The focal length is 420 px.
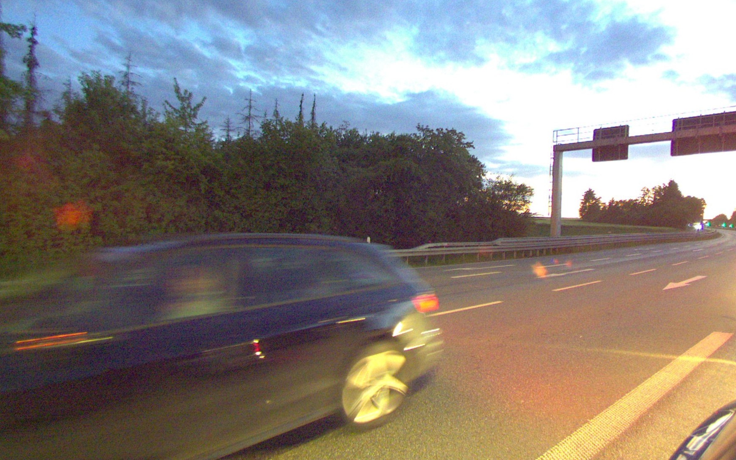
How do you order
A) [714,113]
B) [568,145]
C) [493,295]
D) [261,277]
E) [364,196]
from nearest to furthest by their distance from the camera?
[261,277] < [493,295] < [364,196] < [714,113] < [568,145]

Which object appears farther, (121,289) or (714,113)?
(714,113)

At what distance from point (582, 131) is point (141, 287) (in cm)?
3191

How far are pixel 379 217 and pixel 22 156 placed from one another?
594 inches

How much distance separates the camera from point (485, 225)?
28.8 meters

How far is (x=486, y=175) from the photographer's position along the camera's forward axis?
25.4 meters

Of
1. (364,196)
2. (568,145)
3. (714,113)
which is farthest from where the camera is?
(568,145)

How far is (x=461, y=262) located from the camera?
20.8 meters

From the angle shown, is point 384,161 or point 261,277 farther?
point 384,161

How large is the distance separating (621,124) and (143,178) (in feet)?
95.9

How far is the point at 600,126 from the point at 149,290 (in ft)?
107

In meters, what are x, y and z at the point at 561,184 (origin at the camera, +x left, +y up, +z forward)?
(-14.19, 3.23, 30.65)

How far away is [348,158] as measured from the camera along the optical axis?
991 inches

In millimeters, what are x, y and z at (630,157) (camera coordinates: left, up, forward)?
(-17725, 4726, 28268)

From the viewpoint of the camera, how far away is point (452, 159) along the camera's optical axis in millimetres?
24734

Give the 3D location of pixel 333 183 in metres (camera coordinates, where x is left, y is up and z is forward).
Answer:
(1.90, 2.48, 23.17)

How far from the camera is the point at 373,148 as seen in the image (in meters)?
25.5

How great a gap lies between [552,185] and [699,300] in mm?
23712

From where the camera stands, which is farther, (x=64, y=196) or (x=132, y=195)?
(x=132, y=195)

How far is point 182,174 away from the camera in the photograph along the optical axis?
55.4 feet

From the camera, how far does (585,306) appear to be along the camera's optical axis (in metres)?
8.15

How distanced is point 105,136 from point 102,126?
44 cm

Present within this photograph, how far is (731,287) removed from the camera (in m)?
10.8
